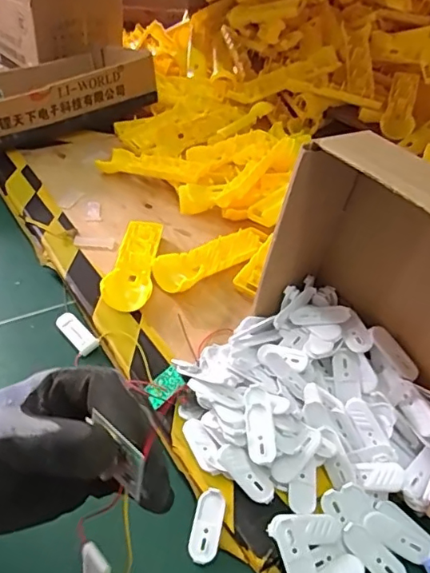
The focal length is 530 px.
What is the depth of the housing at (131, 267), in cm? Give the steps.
Edge pixels: (139, 220), (123, 312)
Real size ≈ 10.6 cm
Size in pixels = √((139 - 123)² + (312 - 220)²) = 93 px
Distance = focal length · real size / size in pixels = 530 · 10.6 / 93 = 60.4 cm
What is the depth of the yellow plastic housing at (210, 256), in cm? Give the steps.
Edge pixels: (152, 278), (269, 241)
Real size ≈ 14.2 cm
Size in pixels = √((269 - 152)² + (278 - 241)²) = 123 px
Distance = focal length · real size / size in pixels = 530 · 14.2 / 123 = 61.2 cm
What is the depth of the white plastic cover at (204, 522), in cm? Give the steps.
Edge pixels: (216, 489), (199, 565)
Real size ≈ 5.6 cm
Size in pixels = √((216 - 199)² + (565 - 489)²) = 78 px
Distance = focal length · real size / size in pixels = 530 · 5.6 / 78 = 38.1 cm
